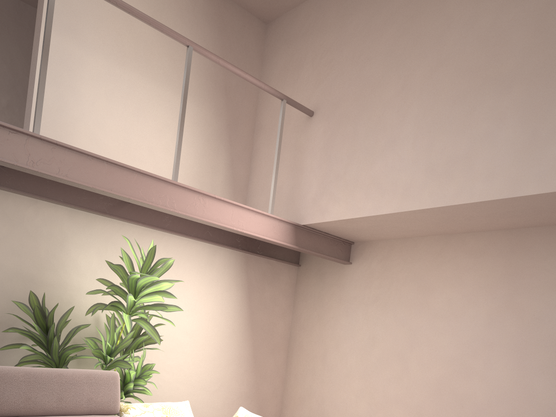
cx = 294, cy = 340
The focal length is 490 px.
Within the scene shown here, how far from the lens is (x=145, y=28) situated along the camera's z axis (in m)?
3.94

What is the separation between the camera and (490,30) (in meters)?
3.06

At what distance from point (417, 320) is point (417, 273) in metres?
0.39

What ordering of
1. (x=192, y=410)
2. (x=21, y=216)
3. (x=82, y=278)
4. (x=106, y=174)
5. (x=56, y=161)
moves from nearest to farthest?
1. (x=56, y=161)
2. (x=106, y=174)
3. (x=21, y=216)
4. (x=82, y=278)
5. (x=192, y=410)

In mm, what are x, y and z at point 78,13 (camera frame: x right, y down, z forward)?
(-1579, -2386, 3594)

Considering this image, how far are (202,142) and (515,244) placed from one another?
2.76 metres

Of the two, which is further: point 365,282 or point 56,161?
point 365,282

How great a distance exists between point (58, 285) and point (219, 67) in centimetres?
246

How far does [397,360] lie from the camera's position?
13.6 feet

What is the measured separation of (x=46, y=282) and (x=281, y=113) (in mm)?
2215

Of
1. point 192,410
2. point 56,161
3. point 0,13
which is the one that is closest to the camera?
point 56,161

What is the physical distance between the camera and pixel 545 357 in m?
3.31

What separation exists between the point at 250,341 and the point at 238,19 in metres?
2.98

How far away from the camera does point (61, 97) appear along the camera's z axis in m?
3.56

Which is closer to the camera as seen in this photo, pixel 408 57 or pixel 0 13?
pixel 408 57

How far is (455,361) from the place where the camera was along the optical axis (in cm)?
378

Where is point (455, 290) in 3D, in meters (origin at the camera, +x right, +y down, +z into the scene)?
(1.25, -0.38, 3.83)

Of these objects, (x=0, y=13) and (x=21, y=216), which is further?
(x=0, y=13)

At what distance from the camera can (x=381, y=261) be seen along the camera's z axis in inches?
172

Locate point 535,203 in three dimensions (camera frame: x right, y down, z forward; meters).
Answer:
(1.44, -0.81, 2.94)

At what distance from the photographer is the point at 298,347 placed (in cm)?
504

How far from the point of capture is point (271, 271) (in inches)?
193

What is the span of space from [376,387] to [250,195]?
217cm
